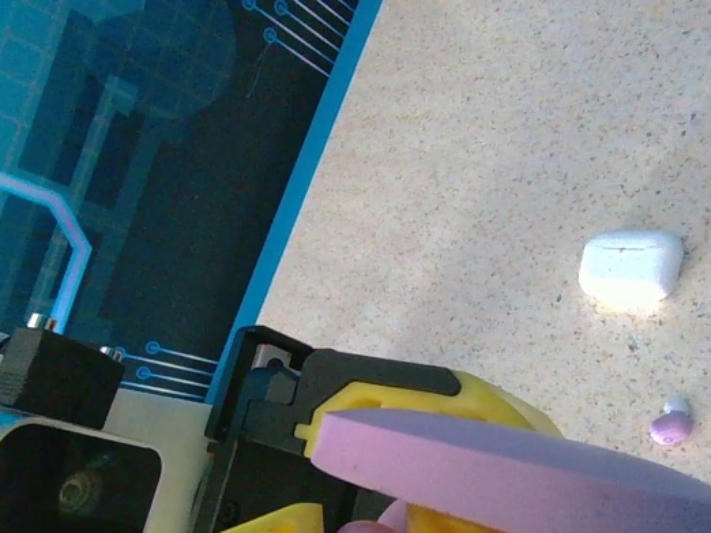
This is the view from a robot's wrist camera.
**Question:** I need the length of the loose purple earbud at (670, 427).
(A) 2.9 centimeters
(B) 0.8 centimeters
(C) 0.4 centimeters
(D) 1.5 centimeters
**Answer:** (A)

**Question:** Range to the loose purple earbud at (670, 427)?
(A) 29.5 centimeters
(B) 19.4 centimeters
(C) 44.9 centimeters
(D) 68.4 centimeters
**Answer:** (A)

**Question:** The speckled tabletop at (504, 164) and the closed white case at (629, 269): which is further from the camera?
(A) the closed white case
(B) the speckled tabletop
**Answer:** (B)

**Question:** Could you work out the distance between the speckled tabletop at (504, 164) and the loose purple earbud at (670, 427)?
(A) 25.3 centimeters
(B) 12.7 centimeters
**Answer:** (A)

